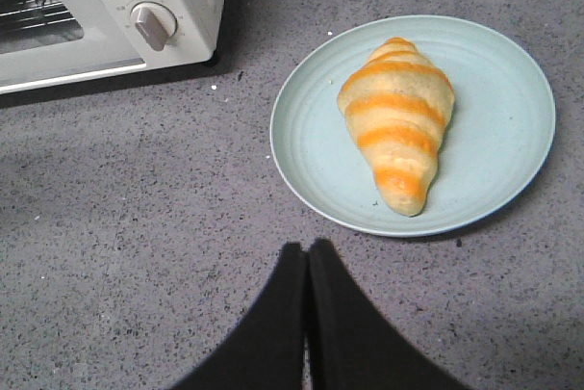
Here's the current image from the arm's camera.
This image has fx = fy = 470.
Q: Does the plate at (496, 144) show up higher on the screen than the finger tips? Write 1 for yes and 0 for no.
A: 1
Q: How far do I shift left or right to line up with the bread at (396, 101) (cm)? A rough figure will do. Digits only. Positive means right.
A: +6
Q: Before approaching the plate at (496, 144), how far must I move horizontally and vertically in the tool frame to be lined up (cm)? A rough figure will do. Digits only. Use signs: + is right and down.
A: [+13, +4]
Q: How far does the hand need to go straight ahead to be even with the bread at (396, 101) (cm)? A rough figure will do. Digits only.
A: 21
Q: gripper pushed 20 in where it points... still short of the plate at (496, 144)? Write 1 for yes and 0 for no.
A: 0
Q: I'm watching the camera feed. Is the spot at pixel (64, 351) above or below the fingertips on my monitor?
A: below
